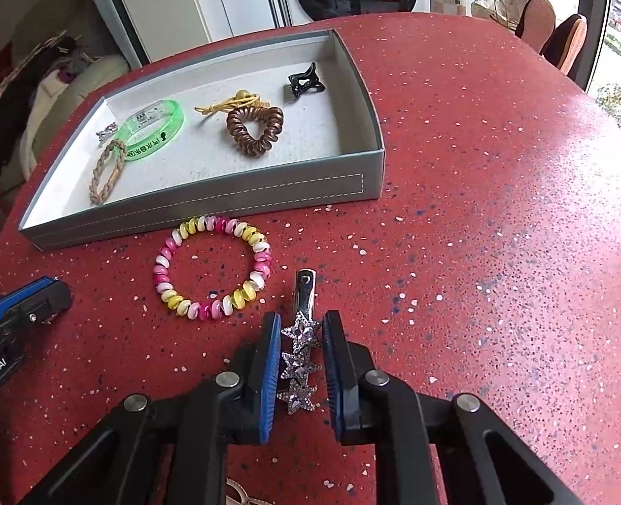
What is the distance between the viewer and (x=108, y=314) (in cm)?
15.6

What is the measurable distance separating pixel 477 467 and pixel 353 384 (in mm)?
40

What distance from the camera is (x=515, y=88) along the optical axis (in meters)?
0.22

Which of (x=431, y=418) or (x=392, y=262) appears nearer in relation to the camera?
(x=431, y=418)

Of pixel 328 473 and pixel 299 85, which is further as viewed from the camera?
pixel 299 85

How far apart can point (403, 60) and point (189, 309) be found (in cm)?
30.5

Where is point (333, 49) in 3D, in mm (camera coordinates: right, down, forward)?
(26, -208, 262)

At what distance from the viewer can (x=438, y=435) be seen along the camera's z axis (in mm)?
62

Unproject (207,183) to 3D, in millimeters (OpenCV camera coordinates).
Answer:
(-53, -36, 148)

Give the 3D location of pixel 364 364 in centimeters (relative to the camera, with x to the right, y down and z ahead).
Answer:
(1.6, 3.3, 8.4)

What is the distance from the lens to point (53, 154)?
0.31 metres

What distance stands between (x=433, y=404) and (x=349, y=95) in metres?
0.22

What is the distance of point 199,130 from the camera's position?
23.0 centimetres

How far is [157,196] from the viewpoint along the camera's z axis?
15.2 centimetres

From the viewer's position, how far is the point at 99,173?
22.1cm

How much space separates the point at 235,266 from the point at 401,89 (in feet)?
0.67

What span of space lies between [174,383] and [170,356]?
0.049ft

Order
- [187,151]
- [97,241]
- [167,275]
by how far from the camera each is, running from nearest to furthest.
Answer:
[167,275], [97,241], [187,151]

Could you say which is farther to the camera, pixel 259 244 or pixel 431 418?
pixel 259 244

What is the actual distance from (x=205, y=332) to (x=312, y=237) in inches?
2.95

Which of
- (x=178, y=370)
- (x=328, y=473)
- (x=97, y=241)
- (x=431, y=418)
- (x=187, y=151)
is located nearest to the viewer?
(x=431, y=418)

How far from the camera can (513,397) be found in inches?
4.10

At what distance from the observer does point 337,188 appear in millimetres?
160
